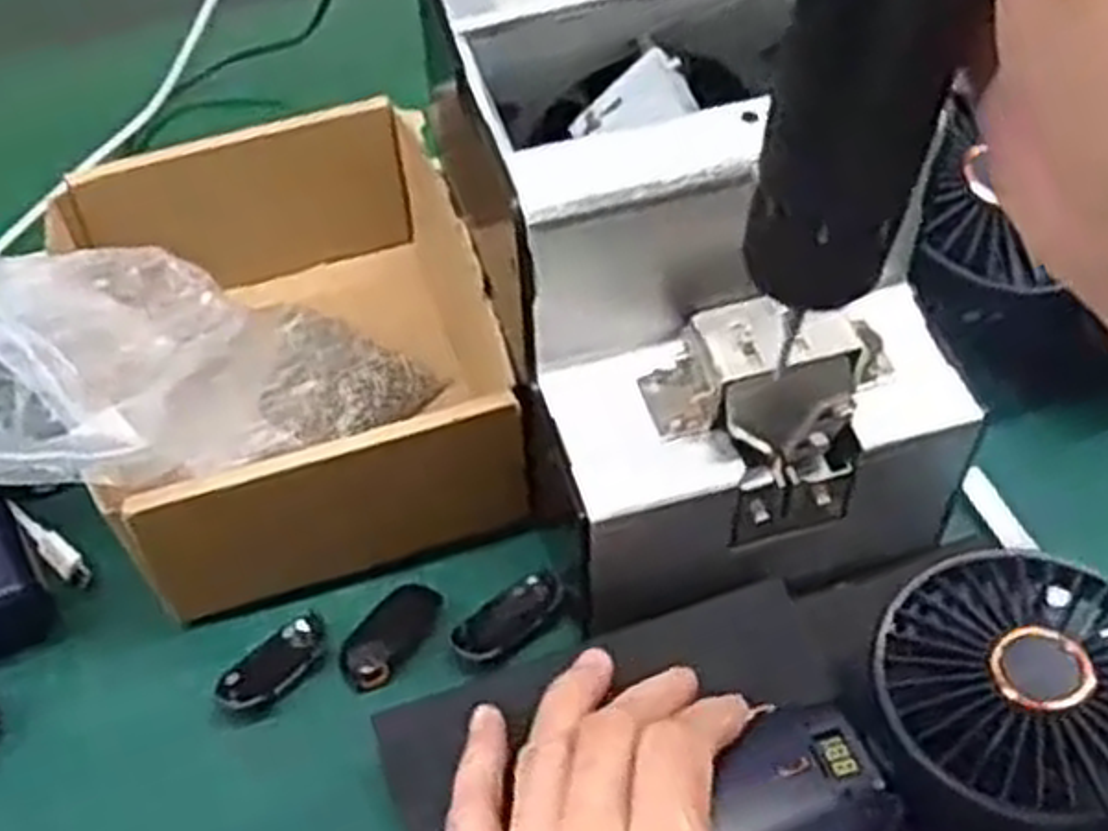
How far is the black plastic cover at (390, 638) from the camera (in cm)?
42.5
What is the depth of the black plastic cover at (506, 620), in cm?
42.4
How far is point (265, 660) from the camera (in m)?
0.418
